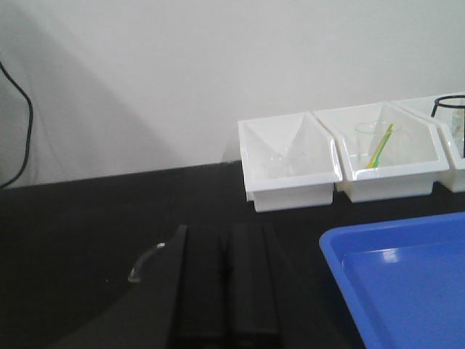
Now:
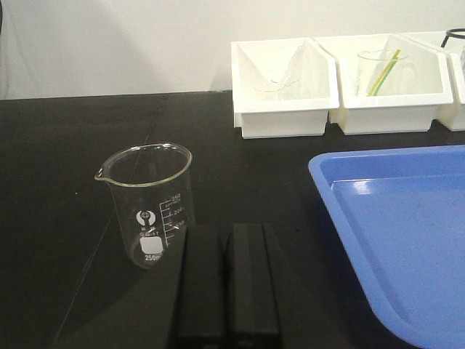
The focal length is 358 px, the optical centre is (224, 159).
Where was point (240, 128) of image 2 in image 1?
[252, 202]
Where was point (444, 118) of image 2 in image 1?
[444, 181]
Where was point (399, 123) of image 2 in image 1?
[401, 189]
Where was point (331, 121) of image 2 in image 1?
[338, 190]
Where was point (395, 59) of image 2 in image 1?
[390, 131]
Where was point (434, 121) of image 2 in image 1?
[435, 183]
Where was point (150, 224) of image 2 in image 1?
hidden
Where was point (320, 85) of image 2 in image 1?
[323, 159]
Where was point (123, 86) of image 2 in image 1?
[141, 164]
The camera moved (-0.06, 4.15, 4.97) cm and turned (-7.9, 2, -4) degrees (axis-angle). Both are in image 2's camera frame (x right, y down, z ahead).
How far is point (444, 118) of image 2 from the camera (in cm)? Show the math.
In image 1: (444, 181)
Lens distortion: small
With the camera's turn undone = (444, 181) rotated by (7.9, -2, 4) degrees = (426, 146)
Parallax in y = 146 - 118 = 28 px
Pixels from centre = 146 - 159 = -13 px
Depth = (focal length × move down - pixels from centre × move ahead) / parallax = (358 × 4.15 - (-13) × 4.97) / 28 = (1485.7 - (-64.61)) / 28 = 1550.31 / 28 = 55.4 cm
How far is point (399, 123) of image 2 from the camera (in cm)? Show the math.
In image 1: (401, 189)
Lens distortion: small
With the camera's turn undone = (401, 189) rotated by (7.9, -2, 4) degrees = (384, 151)
Parallax in y = 151 - 123 = 28 px
Pixels from centre = 151 - 159 = -8 px
Depth = (focal length × move down - pixels from centre × move ahead) / parallax = (358 × 4.15 - (-8) × 4.97) / 28 = (1485.7 - (-39.76)) / 28 = 1525.46 / 28 = 54.5 cm
